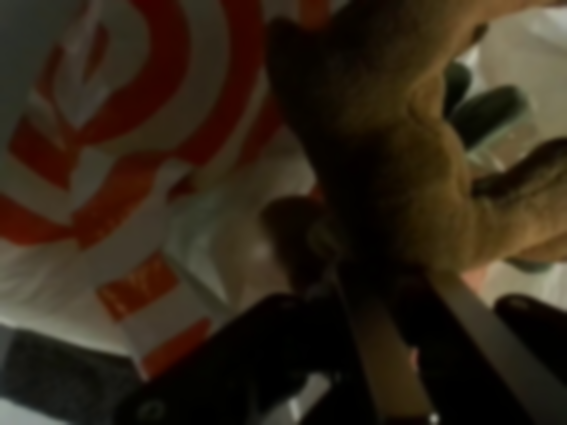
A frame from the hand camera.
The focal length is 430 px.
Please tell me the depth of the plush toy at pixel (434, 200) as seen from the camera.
12.1 cm
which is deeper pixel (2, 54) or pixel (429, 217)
pixel (2, 54)
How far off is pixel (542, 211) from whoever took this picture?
12.9 cm
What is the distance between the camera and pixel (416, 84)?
11.8 cm
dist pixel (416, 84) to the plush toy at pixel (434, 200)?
3.2 cm
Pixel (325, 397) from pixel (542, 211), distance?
8.9 cm
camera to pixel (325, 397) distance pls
8.9 cm
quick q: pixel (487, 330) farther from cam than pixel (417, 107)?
no
